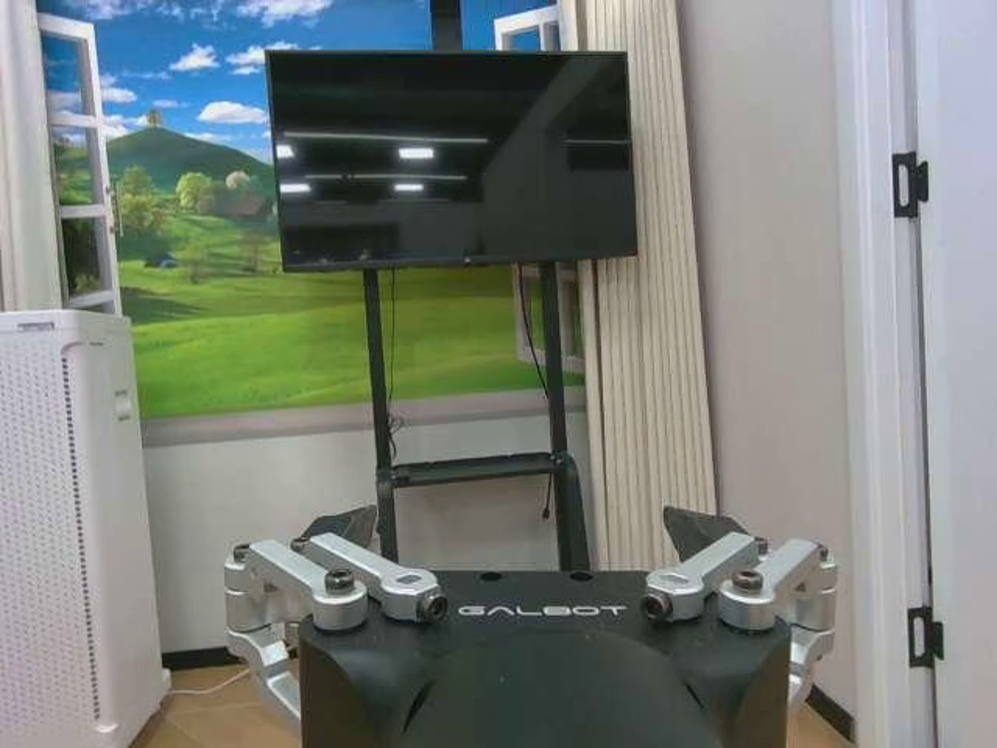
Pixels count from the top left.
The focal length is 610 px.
[INFO] object width the black television: 56 cm
[INFO] longest side of the black television: 96 cm
[INFO] depth of the black television: 163 cm
